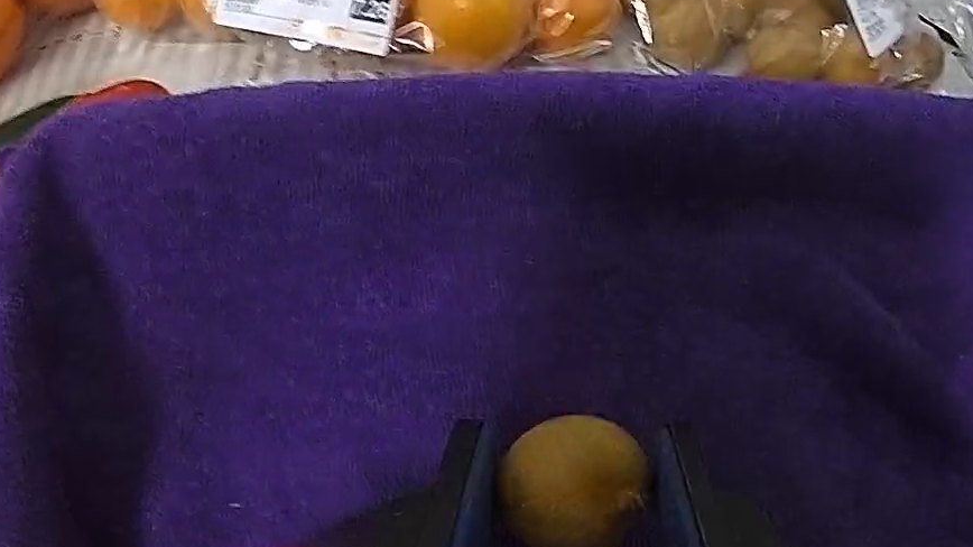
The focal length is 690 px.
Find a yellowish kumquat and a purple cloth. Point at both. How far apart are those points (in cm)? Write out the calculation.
Yellowish kumquat: at (575, 500), depth ~ 10.9 cm
Purple cloth: at (407, 274), depth ~ 15.0 cm
Difference across the image ~ 5.2 cm
Depth difference = 15.0 - 10.9 = 4.1 cm
Straight-line distance = sqrt(difference across the image**2 + depth difference**2) = sqrt(5.2**2 + 4.1**2) = 6.6 cm
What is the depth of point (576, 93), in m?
0.149
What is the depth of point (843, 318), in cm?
16.6
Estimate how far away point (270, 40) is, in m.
0.177
